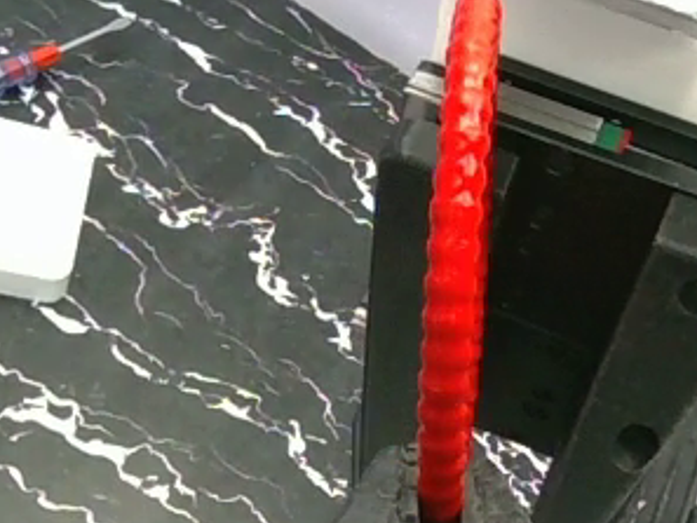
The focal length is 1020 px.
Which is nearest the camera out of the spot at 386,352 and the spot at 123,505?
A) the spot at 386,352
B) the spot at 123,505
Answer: A
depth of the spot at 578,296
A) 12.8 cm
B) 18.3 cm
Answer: B
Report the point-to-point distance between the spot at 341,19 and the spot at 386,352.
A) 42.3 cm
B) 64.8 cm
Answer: B
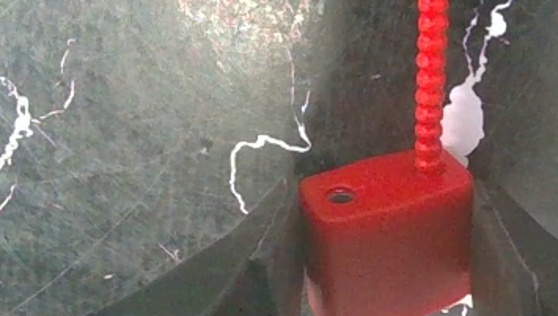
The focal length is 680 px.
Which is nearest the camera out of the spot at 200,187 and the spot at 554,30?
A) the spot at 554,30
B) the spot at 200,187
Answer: A
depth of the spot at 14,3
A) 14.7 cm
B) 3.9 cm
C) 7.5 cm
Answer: A
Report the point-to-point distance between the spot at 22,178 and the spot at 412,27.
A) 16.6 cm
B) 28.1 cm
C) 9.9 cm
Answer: C
